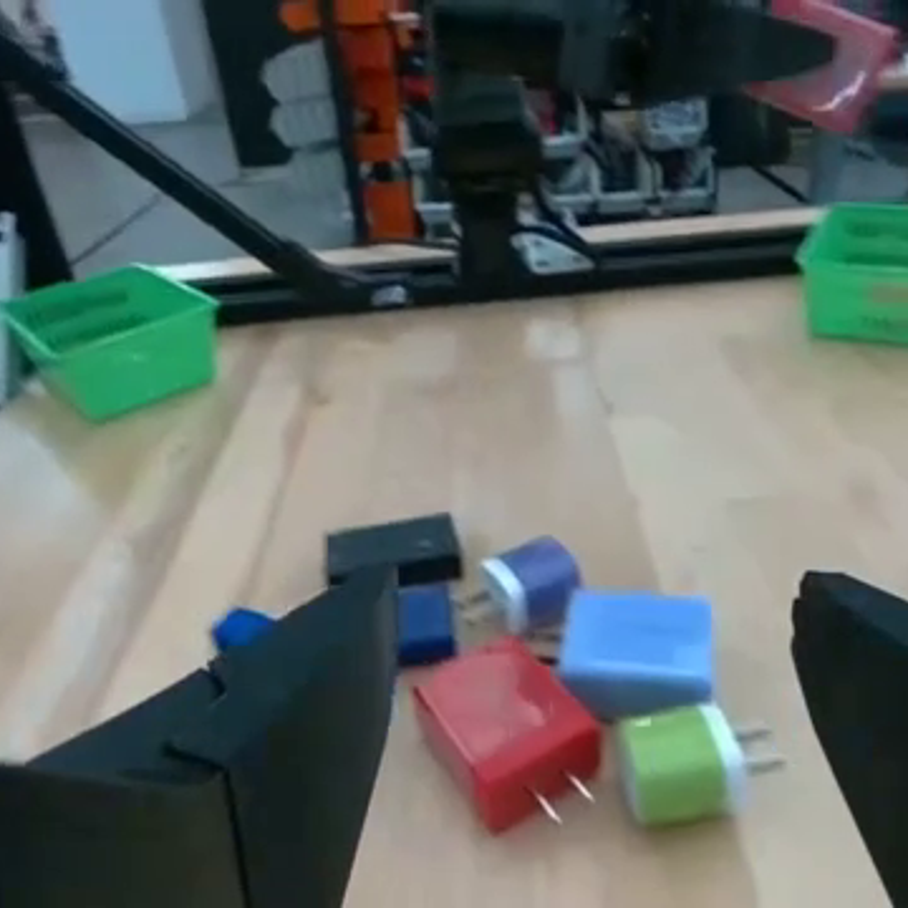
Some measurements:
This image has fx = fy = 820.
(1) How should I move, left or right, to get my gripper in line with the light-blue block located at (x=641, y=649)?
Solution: right
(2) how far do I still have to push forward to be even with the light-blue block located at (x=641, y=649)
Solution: approx. 157 mm
